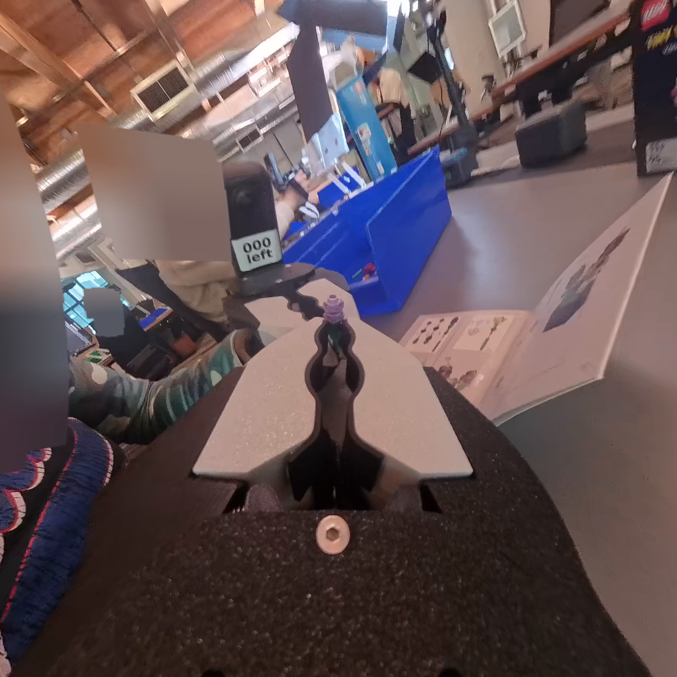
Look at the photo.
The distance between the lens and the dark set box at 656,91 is 226 mm.
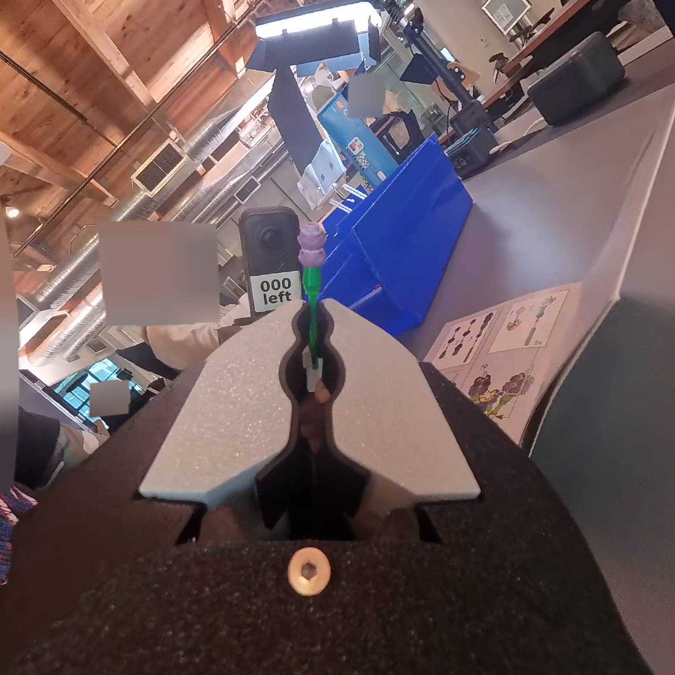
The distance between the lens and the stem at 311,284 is 125 mm.
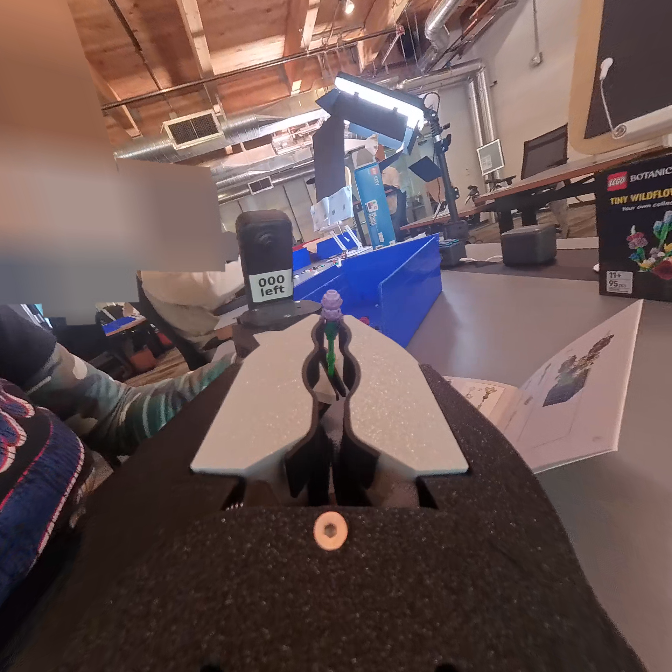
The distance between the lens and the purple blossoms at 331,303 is 130 mm.
